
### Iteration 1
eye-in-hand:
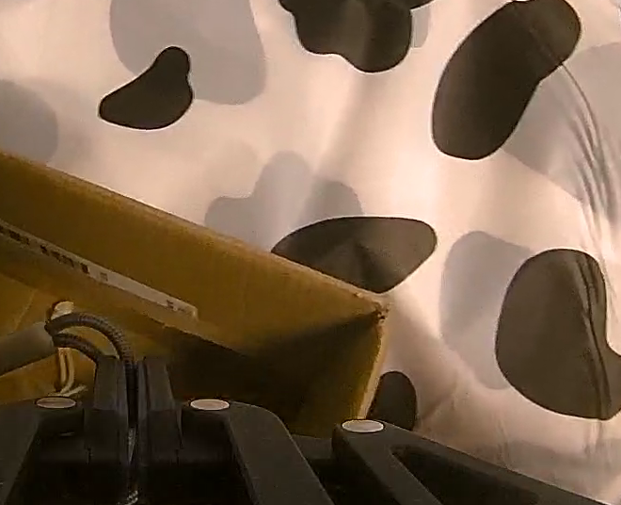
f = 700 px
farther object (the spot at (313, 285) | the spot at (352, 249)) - the spot at (352, 249)
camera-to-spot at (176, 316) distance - 11 inches
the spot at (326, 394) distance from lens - 10 inches

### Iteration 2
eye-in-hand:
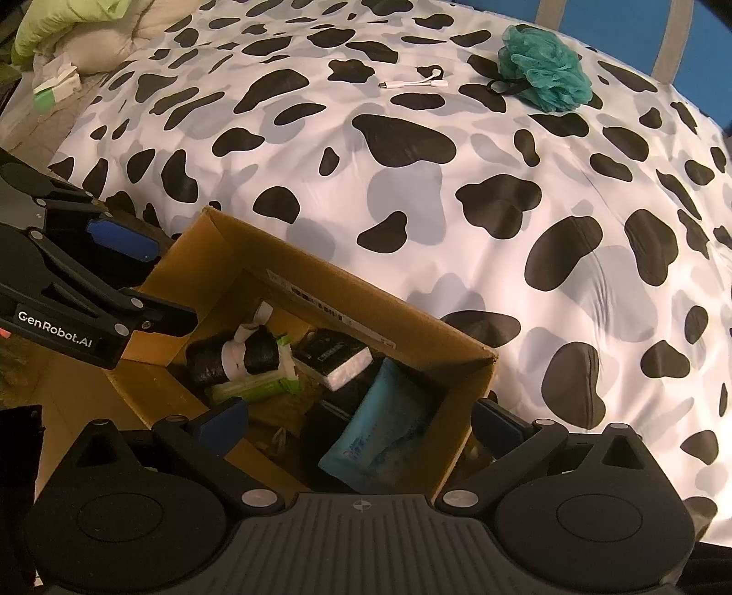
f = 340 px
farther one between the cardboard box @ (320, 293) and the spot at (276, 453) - the spot at (276, 453)
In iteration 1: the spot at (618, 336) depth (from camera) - 11 inches

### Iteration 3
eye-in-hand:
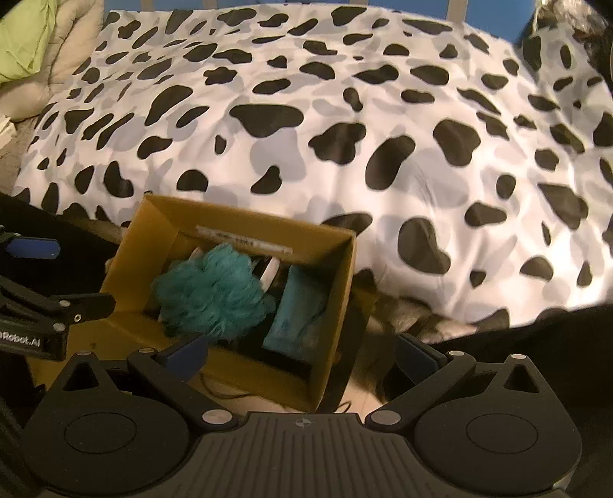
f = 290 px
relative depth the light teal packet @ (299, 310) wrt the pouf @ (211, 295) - 3 inches
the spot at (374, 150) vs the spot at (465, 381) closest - the spot at (465, 381)
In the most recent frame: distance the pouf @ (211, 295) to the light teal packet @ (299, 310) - 5 inches
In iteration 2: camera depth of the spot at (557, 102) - 12 inches
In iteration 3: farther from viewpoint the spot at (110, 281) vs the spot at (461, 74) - the spot at (461, 74)
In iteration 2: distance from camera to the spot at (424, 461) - 9 inches
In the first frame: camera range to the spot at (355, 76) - 11 inches
